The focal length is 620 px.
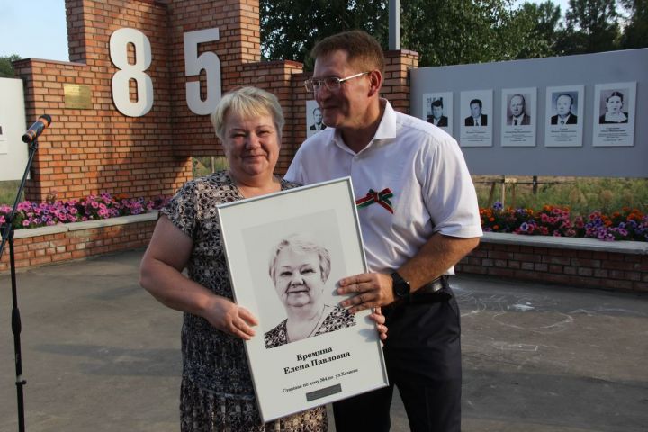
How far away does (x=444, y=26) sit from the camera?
19609 mm

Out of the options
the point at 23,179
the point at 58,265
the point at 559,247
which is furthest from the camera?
the point at 58,265

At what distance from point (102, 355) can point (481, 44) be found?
59.3ft

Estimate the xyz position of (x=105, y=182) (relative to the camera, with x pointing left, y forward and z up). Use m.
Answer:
(3.49, 9.95, 0.54)

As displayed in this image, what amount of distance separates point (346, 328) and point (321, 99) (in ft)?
2.71

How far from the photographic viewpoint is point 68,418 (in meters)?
3.85

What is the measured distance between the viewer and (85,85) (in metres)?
9.50

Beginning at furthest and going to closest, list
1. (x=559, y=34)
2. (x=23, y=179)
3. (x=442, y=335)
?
(x=559, y=34) > (x=23, y=179) > (x=442, y=335)

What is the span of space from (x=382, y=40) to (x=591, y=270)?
1410cm

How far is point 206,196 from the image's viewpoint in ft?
6.81

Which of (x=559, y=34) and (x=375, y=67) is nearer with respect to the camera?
(x=375, y=67)

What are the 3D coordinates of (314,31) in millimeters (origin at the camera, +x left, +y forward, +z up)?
(313, 20609, 6124)

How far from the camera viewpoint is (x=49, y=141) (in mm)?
9102

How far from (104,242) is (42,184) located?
1.25 m

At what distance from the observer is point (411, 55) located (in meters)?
8.27

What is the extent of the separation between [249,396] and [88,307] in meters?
4.78

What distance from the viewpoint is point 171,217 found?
2.03m

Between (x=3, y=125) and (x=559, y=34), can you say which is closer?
(x=3, y=125)

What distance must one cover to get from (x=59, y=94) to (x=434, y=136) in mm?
8285

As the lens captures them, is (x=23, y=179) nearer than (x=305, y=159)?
No

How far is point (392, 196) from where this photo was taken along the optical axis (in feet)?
7.43

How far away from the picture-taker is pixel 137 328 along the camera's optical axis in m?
5.61

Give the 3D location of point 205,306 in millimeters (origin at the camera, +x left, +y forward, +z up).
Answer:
(369, 1940, -282)
